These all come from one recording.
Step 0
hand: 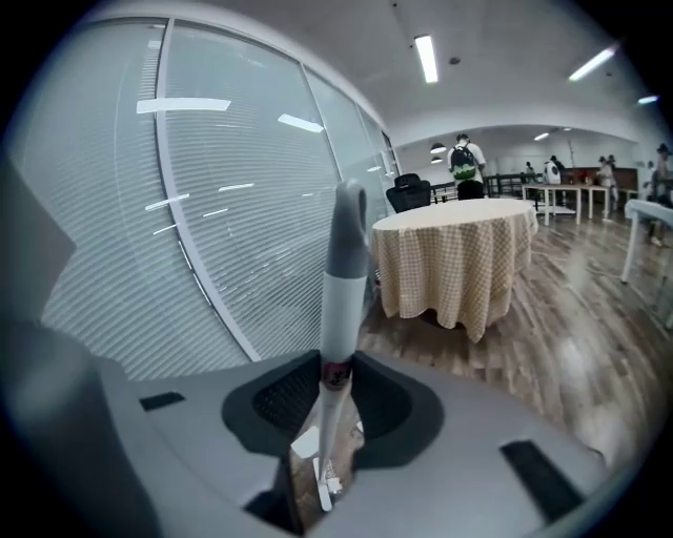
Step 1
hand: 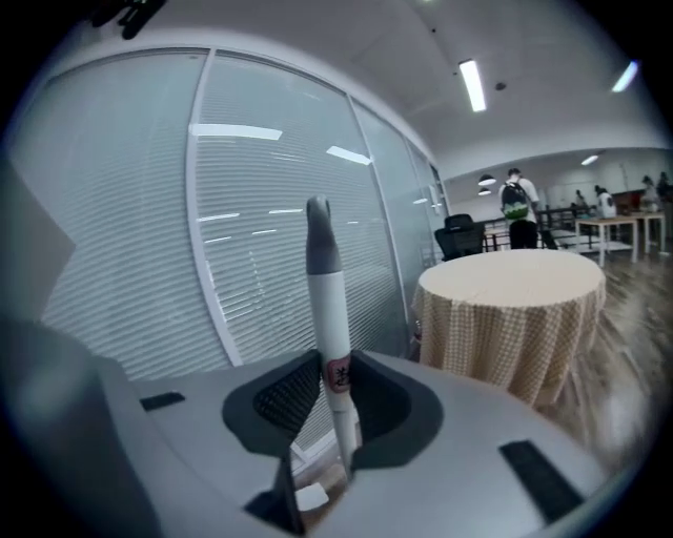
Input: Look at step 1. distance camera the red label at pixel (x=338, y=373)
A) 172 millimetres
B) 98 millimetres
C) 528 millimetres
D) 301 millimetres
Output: B)
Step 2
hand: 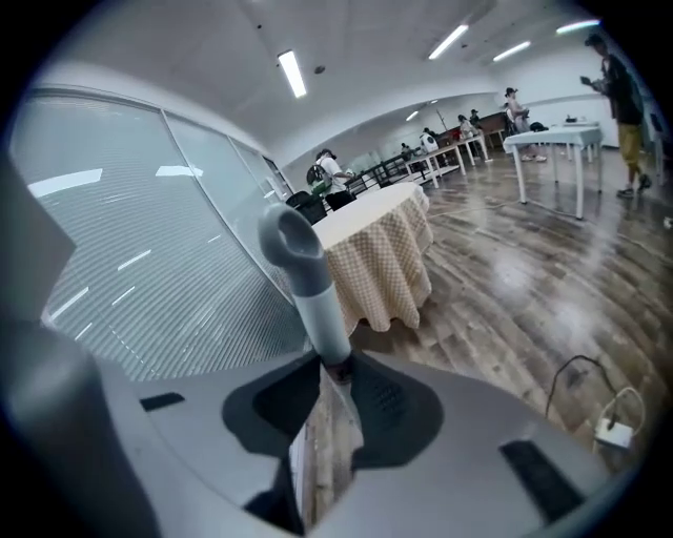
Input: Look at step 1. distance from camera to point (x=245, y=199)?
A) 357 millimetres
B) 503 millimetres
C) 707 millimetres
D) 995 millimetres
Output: B)
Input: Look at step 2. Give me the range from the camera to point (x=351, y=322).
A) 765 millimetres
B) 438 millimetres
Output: A)
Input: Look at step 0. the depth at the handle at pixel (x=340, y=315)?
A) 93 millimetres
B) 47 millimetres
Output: A)
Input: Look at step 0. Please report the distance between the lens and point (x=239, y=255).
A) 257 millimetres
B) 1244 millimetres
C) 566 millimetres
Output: C)
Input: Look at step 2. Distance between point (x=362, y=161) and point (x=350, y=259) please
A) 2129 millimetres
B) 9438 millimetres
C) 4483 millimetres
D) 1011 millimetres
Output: C)
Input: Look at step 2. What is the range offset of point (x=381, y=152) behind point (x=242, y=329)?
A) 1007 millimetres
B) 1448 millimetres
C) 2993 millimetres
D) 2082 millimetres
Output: C)
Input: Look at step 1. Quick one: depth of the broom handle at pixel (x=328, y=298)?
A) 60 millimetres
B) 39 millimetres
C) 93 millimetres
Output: C)
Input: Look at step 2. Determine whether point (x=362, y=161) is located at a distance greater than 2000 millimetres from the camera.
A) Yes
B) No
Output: A)
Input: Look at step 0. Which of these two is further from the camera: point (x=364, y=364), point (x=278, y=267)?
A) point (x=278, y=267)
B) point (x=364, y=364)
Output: A)
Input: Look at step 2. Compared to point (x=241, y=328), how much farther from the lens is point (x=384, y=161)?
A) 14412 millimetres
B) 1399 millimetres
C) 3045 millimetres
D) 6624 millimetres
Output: C)
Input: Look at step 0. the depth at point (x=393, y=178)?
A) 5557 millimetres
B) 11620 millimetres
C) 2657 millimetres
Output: C)
